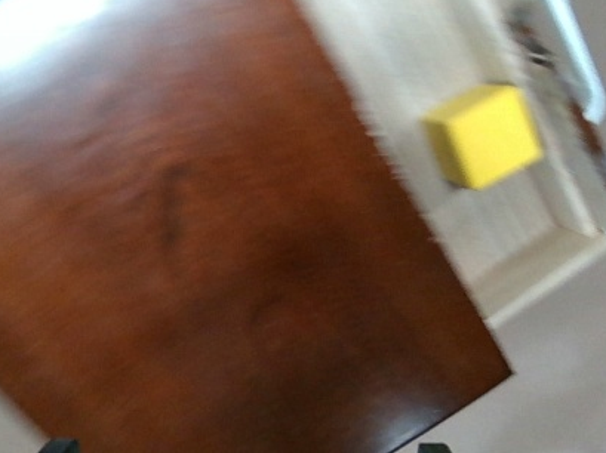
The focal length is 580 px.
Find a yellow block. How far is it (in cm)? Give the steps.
Location: (482, 133)
Opposite edges: (464, 95), (504, 176)
Size in pixels = sqrt((504 - 464)^2 + (176 - 95)^2) = 90 px
Real size: about 6.1 cm
Distance = focal length * real size / size in pixels = 580 * 6.1 / 90 = 39.3 cm
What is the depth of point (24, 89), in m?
0.27
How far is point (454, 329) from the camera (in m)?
0.35
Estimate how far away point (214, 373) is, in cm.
33.5
